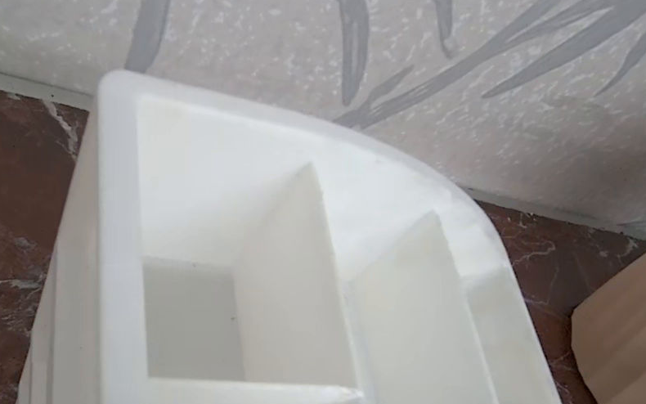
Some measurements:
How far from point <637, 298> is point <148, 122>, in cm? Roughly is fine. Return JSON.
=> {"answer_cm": 54}
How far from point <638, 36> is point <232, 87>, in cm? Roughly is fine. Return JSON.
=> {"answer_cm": 37}
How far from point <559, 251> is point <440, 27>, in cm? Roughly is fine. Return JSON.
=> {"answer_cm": 31}
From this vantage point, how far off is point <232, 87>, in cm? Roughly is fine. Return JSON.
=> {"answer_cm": 53}
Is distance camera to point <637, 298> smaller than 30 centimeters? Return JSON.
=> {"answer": false}
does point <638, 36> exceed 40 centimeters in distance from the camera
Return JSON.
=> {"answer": true}
